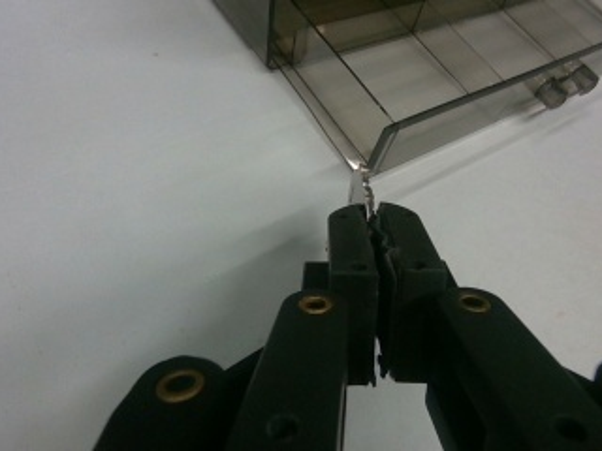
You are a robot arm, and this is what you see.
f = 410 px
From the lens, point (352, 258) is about 8 cm away.
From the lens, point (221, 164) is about 16 cm away.
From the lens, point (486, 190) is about 16 cm away.
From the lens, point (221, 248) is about 14 cm away.
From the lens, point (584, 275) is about 15 cm away.
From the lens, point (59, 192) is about 14 cm away.
